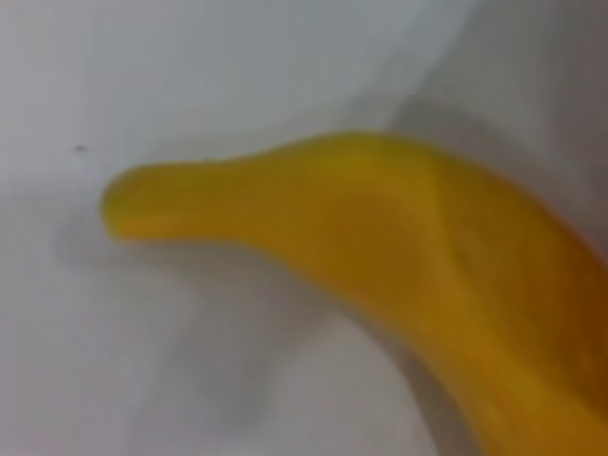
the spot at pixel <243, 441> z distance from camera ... 207 millimetres
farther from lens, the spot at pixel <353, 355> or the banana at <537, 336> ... The spot at pixel <353, 355>
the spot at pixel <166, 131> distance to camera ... 225 millimetres
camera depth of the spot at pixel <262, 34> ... 232 millimetres
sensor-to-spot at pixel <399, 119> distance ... 227 millimetres
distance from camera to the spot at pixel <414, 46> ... 232 millimetres
